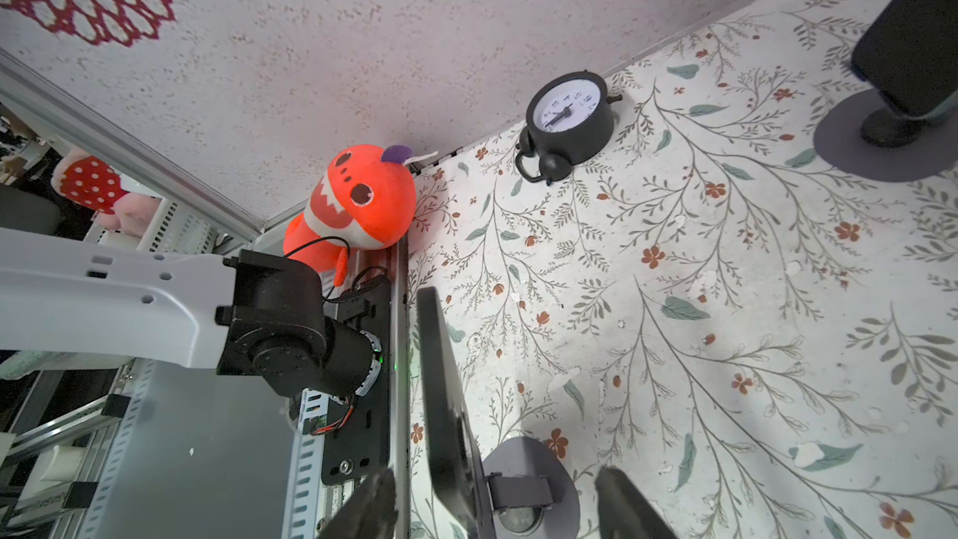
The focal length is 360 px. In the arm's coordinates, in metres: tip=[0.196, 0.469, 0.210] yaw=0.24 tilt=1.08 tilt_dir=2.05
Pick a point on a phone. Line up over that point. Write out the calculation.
Phone: pixel (443, 395)
Spot straight below the gripper: (607, 508)
Error right in the picture ≈ -0.017 m
Error up in the picture ≈ 0.025 m
Picture right, in the arm's axes = (cos(yaw), sin(yaw)) = (cos(0.24), sin(0.24)) = (0.971, 0.238)
Picture up, in the arm's axes = (-sin(yaw), cos(yaw)) = (-0.238, 0.971)
Move = error right × picture right + error up × picture up = -0.017 × (0.971, 0.238) + 0.025 × (-0.238, 0.971) = (-0.022, 0.020) m
Goal = tip + move = (0.196, 0.469) + (-0.022, 0.020) = (0.174, 0.489) m
Distance to move = √((-0.022)² + 0.020²) = 0.030 m
Already lined up (within 0.02 m)? 0.030 ≥ 0.02, so no
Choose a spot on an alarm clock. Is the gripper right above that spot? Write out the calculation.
Alarm clock: pixel (567, 115)
Spot straight below the gripper: (607, 508)
Error right in the picture ≈ 0.022 m (measured in the arm's xy plane; from this camera angle, the point appears left of the landing spot)
Error up in the picture ≈ 0.320 m
Picture right, in the arm's axes = (cos(yaw), sin(yaw)) = (cos(0.24), sin(0.24)) = (0.971, 0.238)
Picture up, in the arm's axes = (-sin(yaw), cos(yaw)) = (-0.238, 0.971)
Move = error right × picture right + error up × picture up = 0.022 × (0.971, 0.238) + 0.320 × (-0.238, 0.971) = (-0.055, 0.316) m
Goal = tip + move = (0.196, 0.469) + (-0.055, 0.316) = (0.141, 0.785) m
Distance to move = √((-0.055)² + 0.316²) = 0.321 m
Lined up (within 0.02 m)? 0.321 ≥ 0.02, so no
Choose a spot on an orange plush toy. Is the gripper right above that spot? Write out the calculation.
Orange plush toy: pixel (354, 201)
Spot straight below the gripper: (607, 508)
Error right in the picture ≈ -0.203 m
Error up in the picture ≈ 0.262 m
Picture right, in the arm's axes = (cos(yaw), sin(yaw)) = (cos(0.24), sin(0.24)) = (0.971, 0.238)
Picture up, in the arm's axes = (-sin(yaw), cos(yaw)) = (-0.238, 0.971)
Move = error right × picture right + error up × picture up = -0.203 × (0.971, 0.238) + 0.262 × (-0.238, 0.971) = (-0.259, 0.206) m
Goal = tip + move = (0.196, 0.469) + (-0.259, 0.206) = (-0.063, 0.675) m
Distance to move = √((-0.259)² + 0.206²) = 0.331 m
Lined up (within 0.02 m)? 0.331 ≥ 0.02, so no
